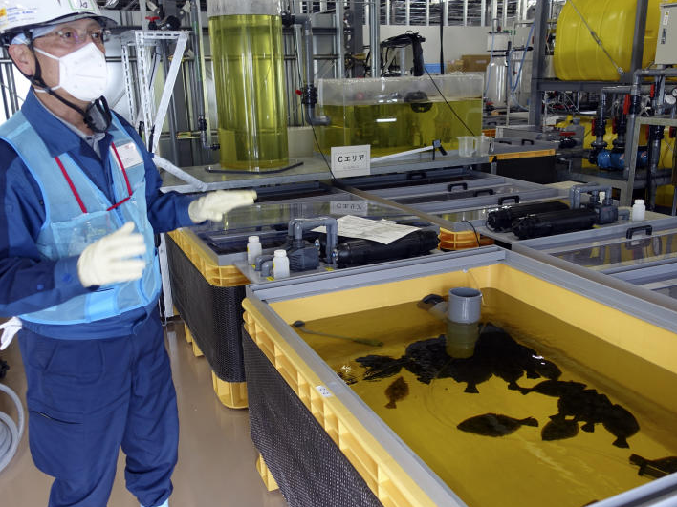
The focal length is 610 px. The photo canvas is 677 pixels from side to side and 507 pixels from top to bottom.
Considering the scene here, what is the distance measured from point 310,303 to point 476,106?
2466mm

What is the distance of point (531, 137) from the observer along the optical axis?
5.00m

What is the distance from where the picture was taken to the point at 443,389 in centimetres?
165

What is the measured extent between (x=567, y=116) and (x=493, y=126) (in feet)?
2.75

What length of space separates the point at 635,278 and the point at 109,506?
1.92m

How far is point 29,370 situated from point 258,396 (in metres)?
0.62

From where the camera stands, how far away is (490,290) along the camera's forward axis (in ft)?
6.76

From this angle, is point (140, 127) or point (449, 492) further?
point (140, 127)

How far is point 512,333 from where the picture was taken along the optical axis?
188 cm

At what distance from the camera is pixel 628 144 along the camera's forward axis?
464 centimetres

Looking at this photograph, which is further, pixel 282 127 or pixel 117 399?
pixel 282 127

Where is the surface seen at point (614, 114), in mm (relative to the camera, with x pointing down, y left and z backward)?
(-1233, -2440, -5340)

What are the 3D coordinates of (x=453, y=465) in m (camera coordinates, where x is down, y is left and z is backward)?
(0.49, -0.27, -1.40)

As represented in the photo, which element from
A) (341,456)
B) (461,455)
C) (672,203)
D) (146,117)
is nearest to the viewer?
(341,456)

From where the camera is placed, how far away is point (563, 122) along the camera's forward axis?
6.88 m

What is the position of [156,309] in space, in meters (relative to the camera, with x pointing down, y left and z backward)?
(0.17, 0.56, -1.86)

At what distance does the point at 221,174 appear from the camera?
3.31 metres

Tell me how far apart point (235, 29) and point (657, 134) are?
3.31 meters

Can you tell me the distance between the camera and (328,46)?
632 centimetres

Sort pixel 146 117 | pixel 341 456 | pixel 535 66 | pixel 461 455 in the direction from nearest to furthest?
pixel 341 456 < pixel 461 455 < pixel 146 117 < pixel 535 66

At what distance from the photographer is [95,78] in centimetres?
147

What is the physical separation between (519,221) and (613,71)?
166 inches
